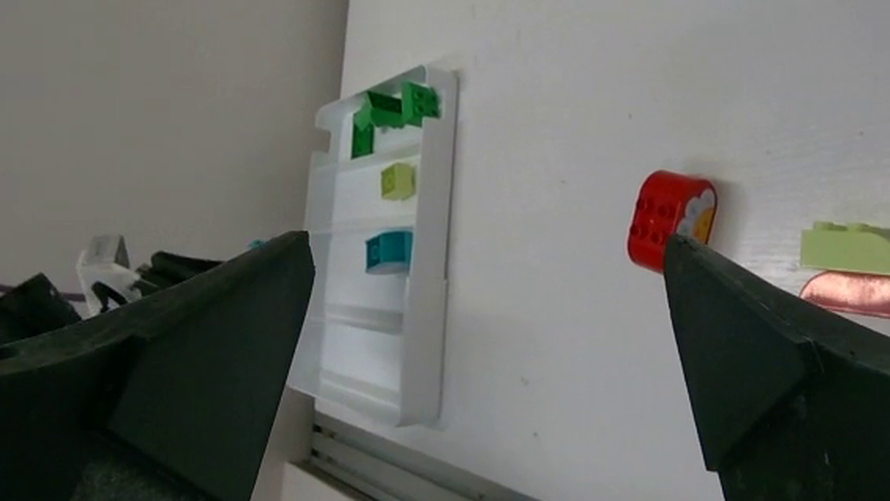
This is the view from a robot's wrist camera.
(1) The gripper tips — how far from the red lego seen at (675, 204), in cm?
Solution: It's 23.4 cm.
